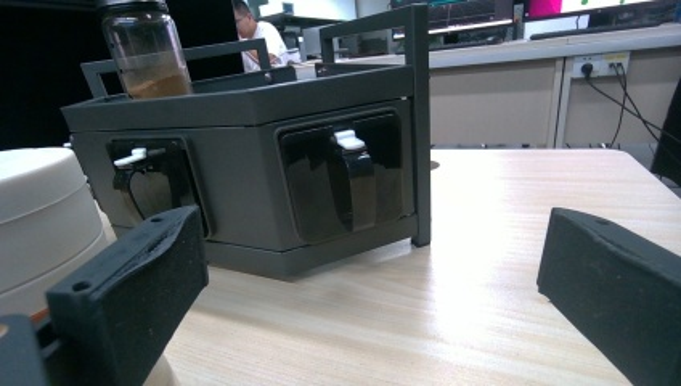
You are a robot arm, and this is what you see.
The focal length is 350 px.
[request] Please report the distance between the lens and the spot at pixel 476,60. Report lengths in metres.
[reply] around 1.66 meters
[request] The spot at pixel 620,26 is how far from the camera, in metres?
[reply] around 1.71 meters
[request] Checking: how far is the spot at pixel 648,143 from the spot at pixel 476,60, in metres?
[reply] around 0.85 meters
